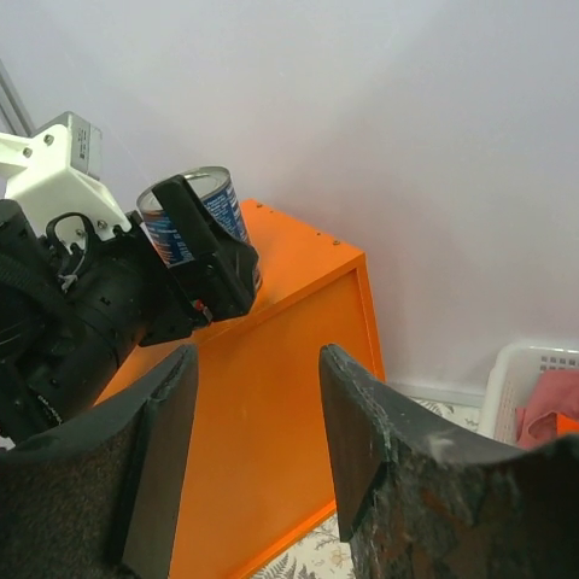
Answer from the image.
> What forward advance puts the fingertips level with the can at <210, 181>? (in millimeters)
247 mm
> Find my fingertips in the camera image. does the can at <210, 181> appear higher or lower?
higher
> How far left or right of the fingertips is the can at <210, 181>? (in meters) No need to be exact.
0.04 m left
